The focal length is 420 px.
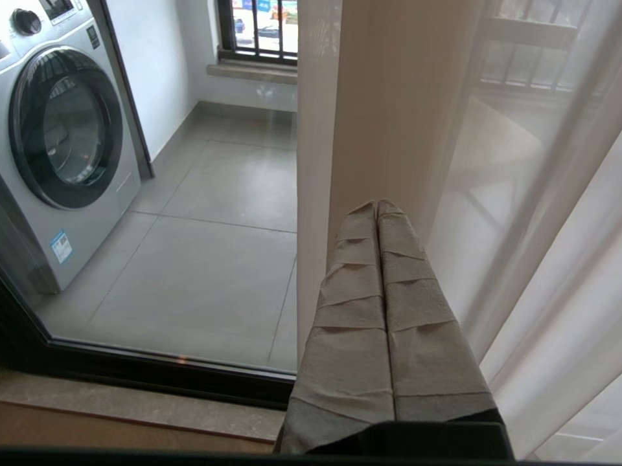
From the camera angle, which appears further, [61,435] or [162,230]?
[162,230]

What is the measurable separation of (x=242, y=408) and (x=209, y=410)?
84 mm

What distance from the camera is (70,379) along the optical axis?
117.3 centimetres

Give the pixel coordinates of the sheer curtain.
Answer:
(571, 213)

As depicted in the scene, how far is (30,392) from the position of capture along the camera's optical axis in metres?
1.142

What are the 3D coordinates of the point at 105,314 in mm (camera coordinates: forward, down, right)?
(1343, 254, -630)

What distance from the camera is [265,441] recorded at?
1038mm

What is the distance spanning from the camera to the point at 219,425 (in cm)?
107.5

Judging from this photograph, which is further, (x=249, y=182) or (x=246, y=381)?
(x=249, y=182)

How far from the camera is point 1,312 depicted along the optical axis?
107.1 cm

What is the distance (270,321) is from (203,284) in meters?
0.271

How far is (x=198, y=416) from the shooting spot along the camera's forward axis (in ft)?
3.581

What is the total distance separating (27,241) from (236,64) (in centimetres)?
122.9

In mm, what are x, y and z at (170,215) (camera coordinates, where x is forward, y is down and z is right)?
(1635, -62, -524)

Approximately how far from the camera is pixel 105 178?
56.56 inches

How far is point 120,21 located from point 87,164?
50.2 cm

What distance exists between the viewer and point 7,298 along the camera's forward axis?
41.16 inches
